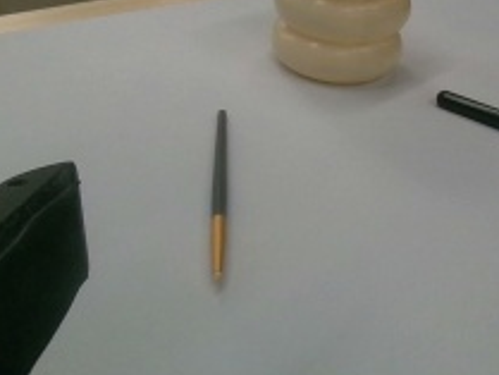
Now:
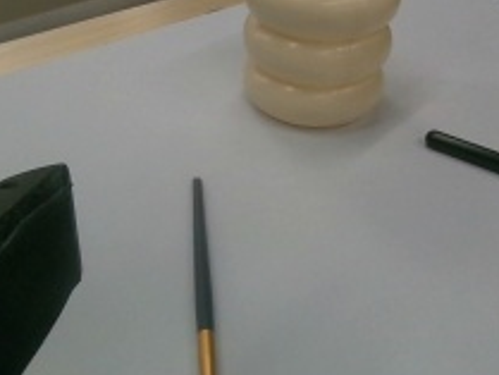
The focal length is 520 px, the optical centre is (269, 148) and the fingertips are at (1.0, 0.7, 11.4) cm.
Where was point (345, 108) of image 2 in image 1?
[363, 66]
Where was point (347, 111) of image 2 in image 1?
[366, 69]
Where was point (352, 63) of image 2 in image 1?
[372, 22]
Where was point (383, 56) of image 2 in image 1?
[401, 20]
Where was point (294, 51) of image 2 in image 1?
[321, 8]
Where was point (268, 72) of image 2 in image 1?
[295, 30]
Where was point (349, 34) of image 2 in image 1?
out of view
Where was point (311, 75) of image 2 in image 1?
[334, 31]
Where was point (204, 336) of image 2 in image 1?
[217, 220]
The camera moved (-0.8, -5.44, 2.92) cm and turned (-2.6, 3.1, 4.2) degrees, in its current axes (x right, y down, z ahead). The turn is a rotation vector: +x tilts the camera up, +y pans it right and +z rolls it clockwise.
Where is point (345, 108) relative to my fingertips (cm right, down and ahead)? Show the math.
Match in image 1: (363, 66)
Lens distortion: small
With the camera's turn undone = (363, 66) rotated by (2.6, -3.1, -4.2) degrees = (328, 37)
Disparity in y = 37 − 108 = -71 px
Pixels from centre = 37 − 148 = -111 px
Depth = (focal length × move down − pixels from centre × move ahead) / disparity = (520 × (-5.44) − (-111) × 2.92) / (-71) = (-2828.8 − (-324.12)) / (-71) = -2504.68 / (-71) = 35.3 cm
Right of the camera = (x − centre x) × depth / focal length = (345 − 269) × 35.3 / 520 = 5.2 cm
Down from the camera = (y − centre y) × depth / focal length = (108 − 148) × 35.3 / 520 = -2.7 cm
Offset = (right, down, depth) − fingertips = (5.2, -2.7, 35.3) − (1.0, 0.7, 11.4) = (4.2, -3.4, 23.9) cm
Between the fingers? no
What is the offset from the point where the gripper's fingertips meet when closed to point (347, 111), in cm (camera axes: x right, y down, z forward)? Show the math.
Match in image 1: (366, 69)
Lens distortion: small
With the camera's turn undone = (366, 69) rotated by (2.6, -3.1, -4.2) degrees = (331, 40)
Disparity in y = 40 − 111 = -71 px
Pixels from centre = 40 − 148 = -108 px
Depth = (focal length × move down − pixels from centre × move ahead) / disparity = (520 × (-5.44) − (-108) × 2.92) / (-71) = (-2828.8 − (-315.36)) / (-71) = -2513.44 / (-71) = 35.4 cm
Right of the camera = (x − centre x) × depth / focal length = (347 − 269) × 35.4 / 520 = 5.3 cm
Down from the camera = (y − centre y) × depth / focal length = (111 − 148) × 35.4 / 520 = -2.5 cm
Offset = (right, down, depth) − fingertips = (5.3, -2.5, 35.4) − (1.0, 0.7, 11.4) = (4.3, -3.2, 24.0) cm
Between the fingers? no
